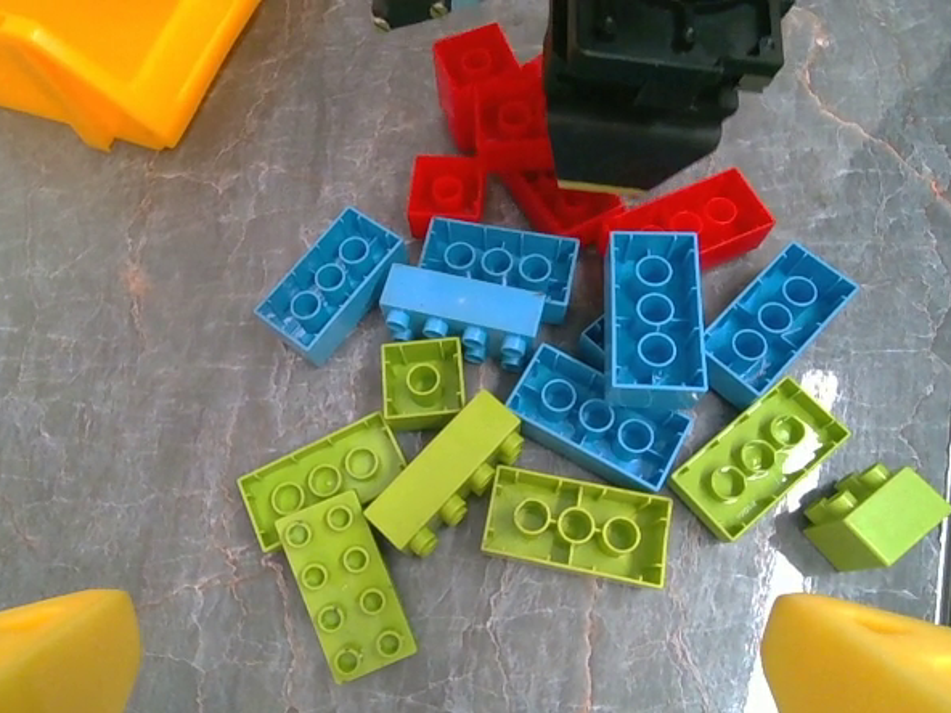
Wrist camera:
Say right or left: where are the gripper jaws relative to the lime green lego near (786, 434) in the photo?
Left.
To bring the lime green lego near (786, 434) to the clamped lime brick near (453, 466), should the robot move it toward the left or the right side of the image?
Left.
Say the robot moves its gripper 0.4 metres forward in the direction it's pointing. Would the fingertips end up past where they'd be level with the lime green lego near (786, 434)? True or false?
True.
